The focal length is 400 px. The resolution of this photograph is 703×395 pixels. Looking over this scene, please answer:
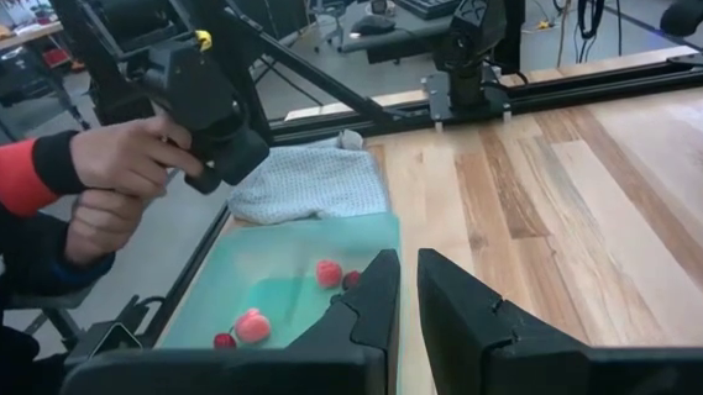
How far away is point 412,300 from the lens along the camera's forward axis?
379 millimetres

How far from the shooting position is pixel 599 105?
0.600m

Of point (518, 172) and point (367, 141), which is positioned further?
point (367, 141)

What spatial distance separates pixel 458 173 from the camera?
1.757 feet

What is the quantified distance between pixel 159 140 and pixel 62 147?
0.246 ft

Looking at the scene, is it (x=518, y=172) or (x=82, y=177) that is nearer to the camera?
(x=82, y=177)

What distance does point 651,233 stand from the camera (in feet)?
1.229

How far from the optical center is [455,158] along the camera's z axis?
56.7cm

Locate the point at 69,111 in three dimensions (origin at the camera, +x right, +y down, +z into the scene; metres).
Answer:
(-2.449, -0.749, 3.560)

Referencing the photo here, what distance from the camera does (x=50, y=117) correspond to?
3.468 meters

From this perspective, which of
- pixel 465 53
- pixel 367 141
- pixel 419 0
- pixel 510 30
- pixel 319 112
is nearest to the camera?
pixel 465 53

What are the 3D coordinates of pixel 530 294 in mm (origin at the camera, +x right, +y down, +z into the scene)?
(161, 87, 353)

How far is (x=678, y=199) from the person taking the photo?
40.4 centimetres

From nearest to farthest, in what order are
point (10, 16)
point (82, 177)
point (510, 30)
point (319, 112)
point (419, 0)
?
point (82, 177)
point (319, 112)
point (510, 30)
point (419, 0)
point (10, 16)

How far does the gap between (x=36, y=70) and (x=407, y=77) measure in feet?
9.990

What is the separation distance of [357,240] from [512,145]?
0.293 metres

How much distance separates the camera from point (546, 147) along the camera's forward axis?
538mm

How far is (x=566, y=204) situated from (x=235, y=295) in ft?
1.231

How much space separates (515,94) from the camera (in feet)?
2.173

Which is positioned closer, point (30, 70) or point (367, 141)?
point (367, 141)

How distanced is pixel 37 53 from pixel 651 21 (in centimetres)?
504.3

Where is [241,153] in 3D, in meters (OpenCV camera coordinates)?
(-0.085, -0.034, 0.316)

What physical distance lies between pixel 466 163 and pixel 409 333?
284mm
